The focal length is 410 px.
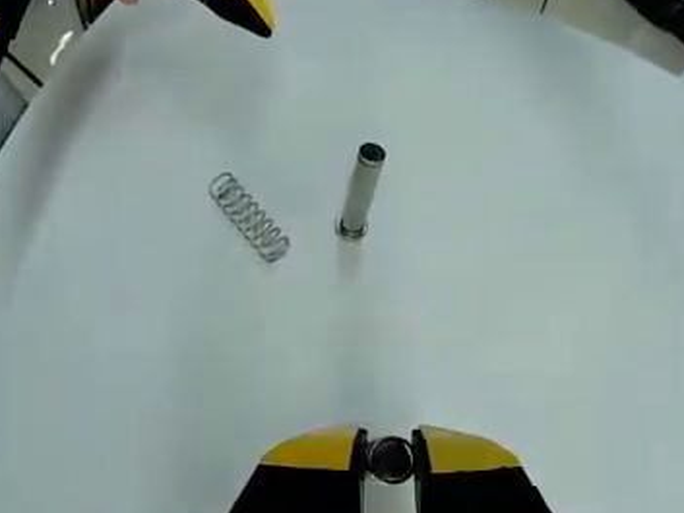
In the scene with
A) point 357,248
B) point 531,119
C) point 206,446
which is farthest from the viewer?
point 531,119

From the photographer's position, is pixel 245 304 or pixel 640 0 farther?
pixel 640 0

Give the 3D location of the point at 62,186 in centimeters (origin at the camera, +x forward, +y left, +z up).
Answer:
(20.0, 16.6, 4.2)

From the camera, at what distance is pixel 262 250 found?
20.0cm

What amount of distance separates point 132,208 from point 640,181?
0.40m

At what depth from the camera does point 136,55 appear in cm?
27.0

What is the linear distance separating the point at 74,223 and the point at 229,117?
116 mm

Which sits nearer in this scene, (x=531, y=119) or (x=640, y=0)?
(x=531, y=119)

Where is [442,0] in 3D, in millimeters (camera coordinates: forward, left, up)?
(402, -111, 300)

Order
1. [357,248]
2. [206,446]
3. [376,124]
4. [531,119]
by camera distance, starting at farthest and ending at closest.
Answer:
[531,119] → [376,124] → [357,248] → [206,446]

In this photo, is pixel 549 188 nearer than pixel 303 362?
No

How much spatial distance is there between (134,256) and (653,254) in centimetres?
35.2

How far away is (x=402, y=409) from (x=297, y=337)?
5.6 centimetres

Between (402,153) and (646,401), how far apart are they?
0.22 meters

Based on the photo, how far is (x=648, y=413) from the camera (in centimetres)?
18.3

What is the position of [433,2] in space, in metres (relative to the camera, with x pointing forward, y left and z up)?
(0.393, -0.097, 0.288)

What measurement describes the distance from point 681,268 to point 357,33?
0.34m

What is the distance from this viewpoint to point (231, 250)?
19.7 cm

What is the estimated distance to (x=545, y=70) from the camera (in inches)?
14.32

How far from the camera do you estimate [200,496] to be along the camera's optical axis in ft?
0.45

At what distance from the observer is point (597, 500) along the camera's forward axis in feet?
0.50

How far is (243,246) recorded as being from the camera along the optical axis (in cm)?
20.0

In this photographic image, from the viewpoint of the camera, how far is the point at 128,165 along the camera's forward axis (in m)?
0.21
